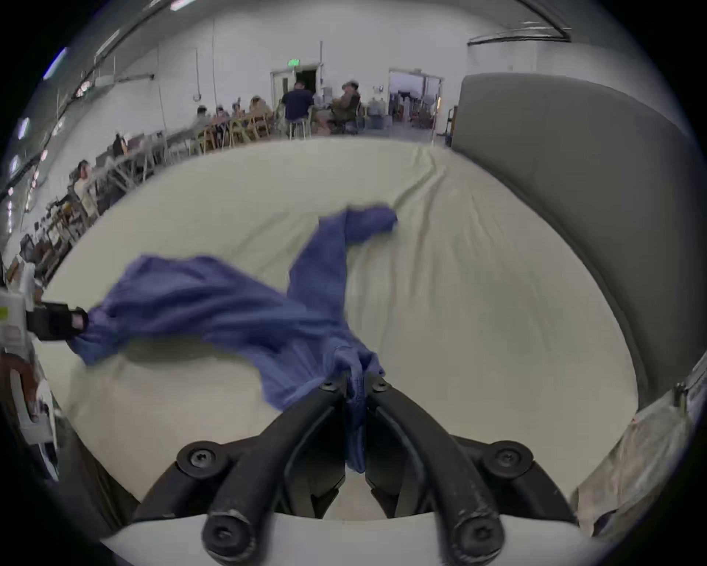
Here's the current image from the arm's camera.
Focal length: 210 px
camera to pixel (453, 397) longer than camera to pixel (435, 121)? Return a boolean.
False
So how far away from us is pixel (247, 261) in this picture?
10.5 inches or so.
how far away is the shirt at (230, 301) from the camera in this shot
It's roughly 5.6 inches from the lens.
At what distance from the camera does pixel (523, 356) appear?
Around 7.0 inches.
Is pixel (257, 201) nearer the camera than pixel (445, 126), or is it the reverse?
That's pixel (257, 201).
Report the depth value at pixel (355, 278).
Somewhere near 9.9 inches.
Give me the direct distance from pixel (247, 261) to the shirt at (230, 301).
I'd say 5.7 inches.
